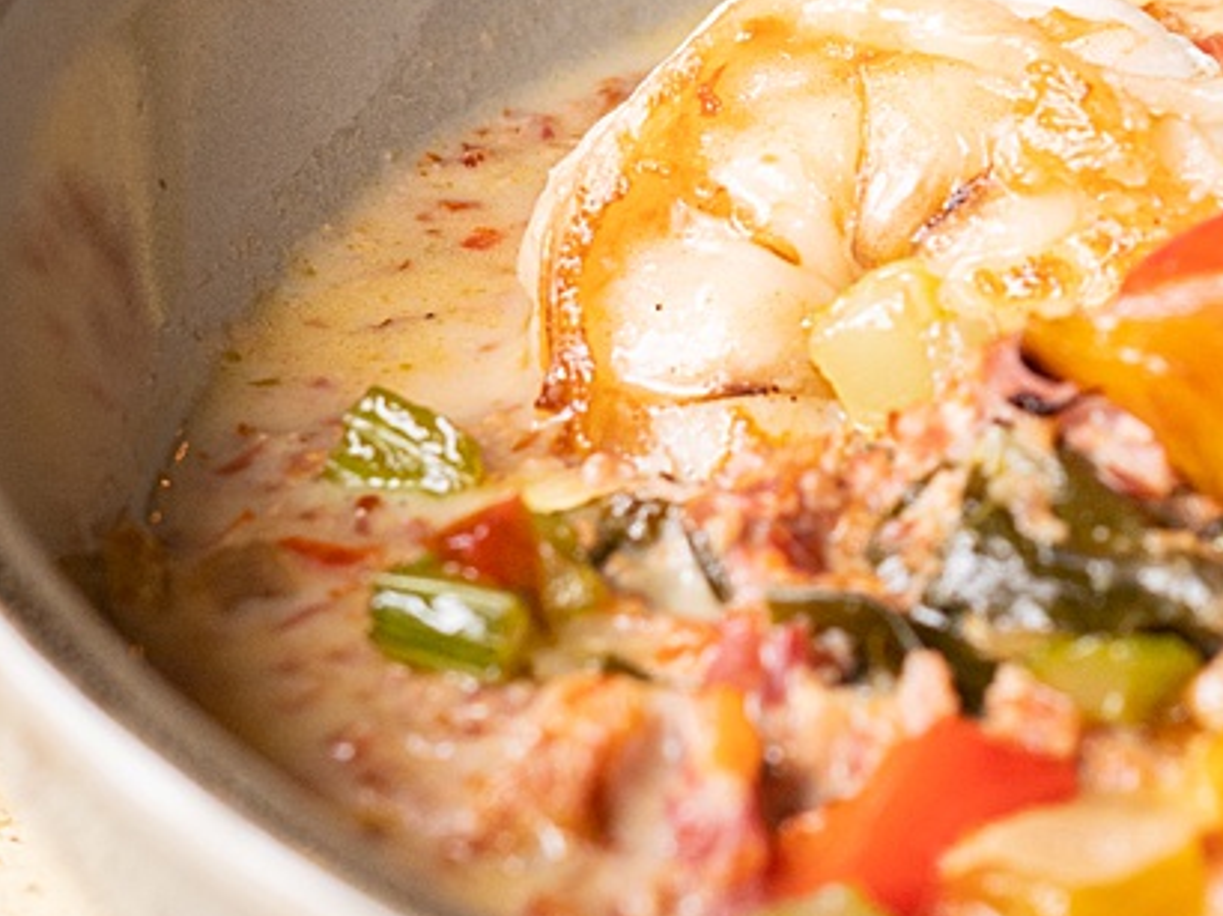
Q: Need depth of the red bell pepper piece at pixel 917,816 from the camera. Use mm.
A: 476
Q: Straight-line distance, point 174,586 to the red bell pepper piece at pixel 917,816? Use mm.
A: 60
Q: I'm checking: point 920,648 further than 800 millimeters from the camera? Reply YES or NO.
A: NO
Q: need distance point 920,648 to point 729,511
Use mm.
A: 21
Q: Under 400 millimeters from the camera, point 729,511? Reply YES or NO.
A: NO
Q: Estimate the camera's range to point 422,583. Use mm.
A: 499
